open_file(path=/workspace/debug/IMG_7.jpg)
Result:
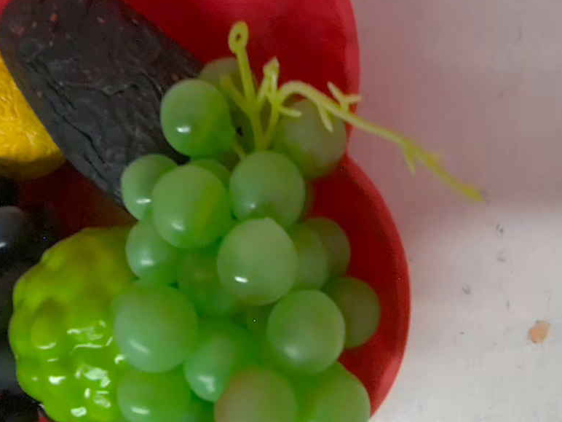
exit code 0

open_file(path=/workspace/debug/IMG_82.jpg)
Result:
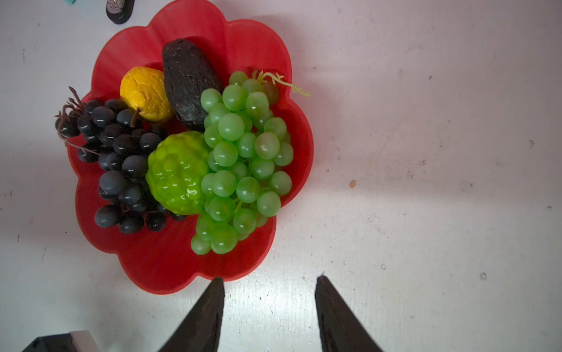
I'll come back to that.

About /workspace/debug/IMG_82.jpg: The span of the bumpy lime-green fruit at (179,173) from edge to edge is 4.6 centimetres.
